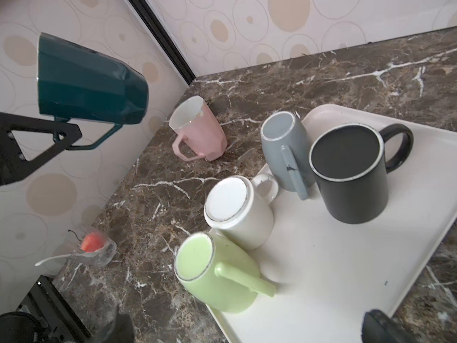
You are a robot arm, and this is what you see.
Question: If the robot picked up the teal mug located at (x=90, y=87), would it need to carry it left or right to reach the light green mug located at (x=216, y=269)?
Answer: right

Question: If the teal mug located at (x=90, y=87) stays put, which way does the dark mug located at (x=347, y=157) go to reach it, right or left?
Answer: left

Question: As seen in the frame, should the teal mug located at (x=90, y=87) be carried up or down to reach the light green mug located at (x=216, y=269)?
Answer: down

